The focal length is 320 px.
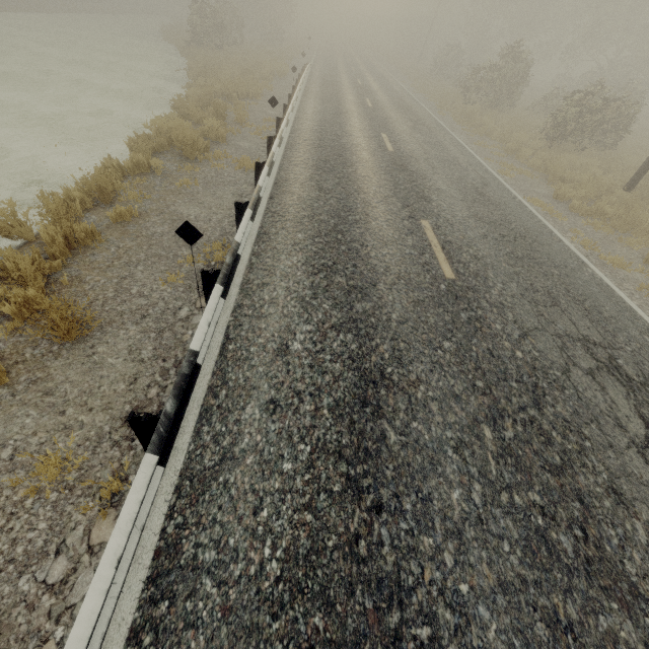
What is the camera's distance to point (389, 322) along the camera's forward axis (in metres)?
4.68

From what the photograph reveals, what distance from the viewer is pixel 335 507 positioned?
2.86 meters

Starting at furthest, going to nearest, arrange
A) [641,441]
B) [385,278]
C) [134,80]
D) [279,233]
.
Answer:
[134,80] > [279,233] > [385,278] > [641,441]

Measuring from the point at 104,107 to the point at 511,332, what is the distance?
54.8ft

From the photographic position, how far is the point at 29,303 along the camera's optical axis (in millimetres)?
4270

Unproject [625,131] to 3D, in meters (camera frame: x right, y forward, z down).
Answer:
(14.43, 15.57, -9.27)

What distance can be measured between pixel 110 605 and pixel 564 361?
5.45 m

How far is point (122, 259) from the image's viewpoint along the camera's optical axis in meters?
5.39

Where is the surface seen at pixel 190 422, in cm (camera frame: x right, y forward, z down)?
(-138, 334, 101)

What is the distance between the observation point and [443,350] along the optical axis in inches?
173

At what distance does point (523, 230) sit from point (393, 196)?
322cm

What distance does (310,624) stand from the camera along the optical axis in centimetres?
230

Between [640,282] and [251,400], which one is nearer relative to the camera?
[251,400]

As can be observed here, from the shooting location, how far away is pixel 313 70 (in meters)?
24.6

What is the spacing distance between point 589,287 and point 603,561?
5.24 m

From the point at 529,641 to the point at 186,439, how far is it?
319 cm

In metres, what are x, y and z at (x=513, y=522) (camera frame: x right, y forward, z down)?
(1.70, 2.92, 1.78)

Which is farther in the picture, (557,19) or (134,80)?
(557,19)

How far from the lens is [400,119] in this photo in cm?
1518

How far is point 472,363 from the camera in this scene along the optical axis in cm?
428

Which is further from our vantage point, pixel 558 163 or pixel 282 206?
pixel 558 163

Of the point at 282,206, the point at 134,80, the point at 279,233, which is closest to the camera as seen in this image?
the point at 279,233
